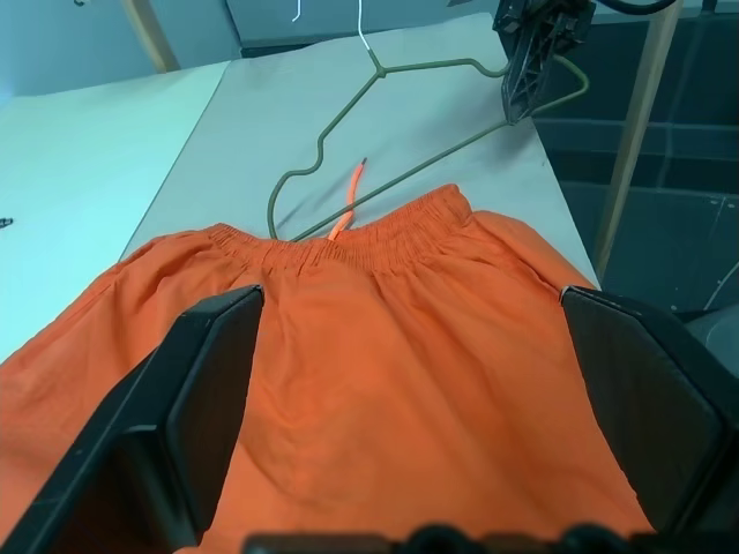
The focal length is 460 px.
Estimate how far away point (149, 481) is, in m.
0.063
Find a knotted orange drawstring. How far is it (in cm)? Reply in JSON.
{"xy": [344, 219], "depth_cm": 37.0}
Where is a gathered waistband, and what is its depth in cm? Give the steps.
Location: (394, 241)
Endpoints: (238, 257), (469, 218)
Span in the image = √((469 - 238)² + (257 - 218)²) = 234 px
Actual span ≈ 16.5 cm
Depth = focal length × actual span / span in the image = 460 × 16.5 / 234 = 32.4 cm
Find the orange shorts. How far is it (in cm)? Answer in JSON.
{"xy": [417, 392], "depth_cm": 24.1}
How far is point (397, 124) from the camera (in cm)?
46.9
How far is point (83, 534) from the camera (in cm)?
5.6
